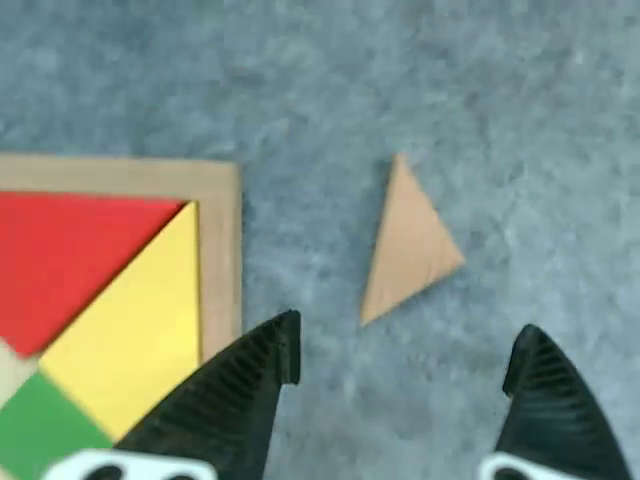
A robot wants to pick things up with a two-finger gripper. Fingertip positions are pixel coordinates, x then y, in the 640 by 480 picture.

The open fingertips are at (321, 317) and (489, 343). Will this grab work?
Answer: No

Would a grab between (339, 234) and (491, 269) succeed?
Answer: Yes

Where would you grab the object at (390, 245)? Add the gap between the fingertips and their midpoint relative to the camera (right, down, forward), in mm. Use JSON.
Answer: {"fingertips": [[335, 232], [495, 269]], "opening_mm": 46, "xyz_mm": [23, 3, 126]}

